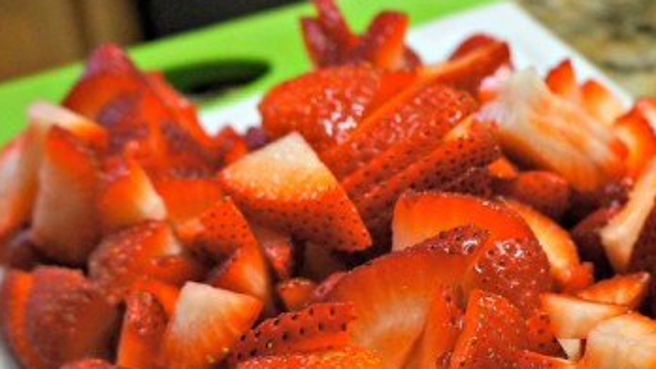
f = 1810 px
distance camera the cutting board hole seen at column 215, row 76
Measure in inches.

That's 16.8 in.

